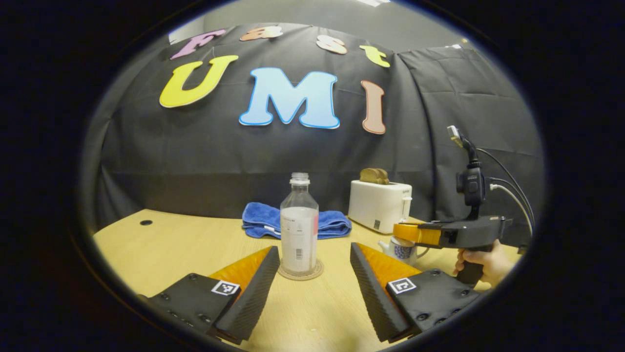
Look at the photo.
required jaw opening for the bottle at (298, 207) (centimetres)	6.0
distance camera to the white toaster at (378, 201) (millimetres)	455
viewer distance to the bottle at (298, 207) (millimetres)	231
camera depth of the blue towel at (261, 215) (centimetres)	51.4
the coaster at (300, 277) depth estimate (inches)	9.5
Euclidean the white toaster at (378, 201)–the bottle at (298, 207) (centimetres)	32.1
